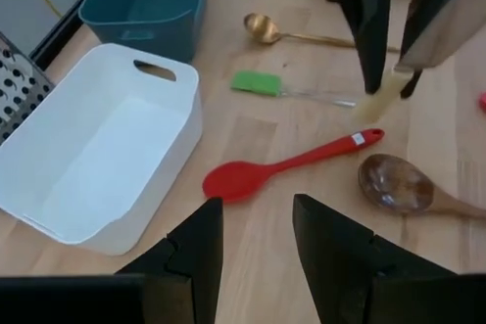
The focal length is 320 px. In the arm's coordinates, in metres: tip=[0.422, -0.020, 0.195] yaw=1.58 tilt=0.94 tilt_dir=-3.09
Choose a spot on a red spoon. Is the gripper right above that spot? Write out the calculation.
Red spoon: pixel (287, 163)
Spot straight below the gripper: (251, 300)
Gap right in the picture ~ 0.042 m
Gap up in the picture ~ 0.125 m
Picture right, in the arm's axes = (cos(yaw), sin(yaw)) = (cos(1.58), sin(1.58)) = (-0.009, 1.000)
Picture up, in the arm's axes = (-sin(yaw), cos(yaw)) = (-1.000, -0.009)
Move = gap right * picture right + gap up * picture up = 0.042 * (-0.009, 1.000) + 0.125 * (-1.000, -0.009) = (-0.125, 0.041) m
Target = tip + move = (0.422, -0.020) + (-0.125, 0.041) = (0.297, 0.021) m
Distance to move = sqrt((-0.125)**2 + 0.041**2) = 0.132 m
Lined up (within 0.02 m)? 0.132 >= 0.02, so no
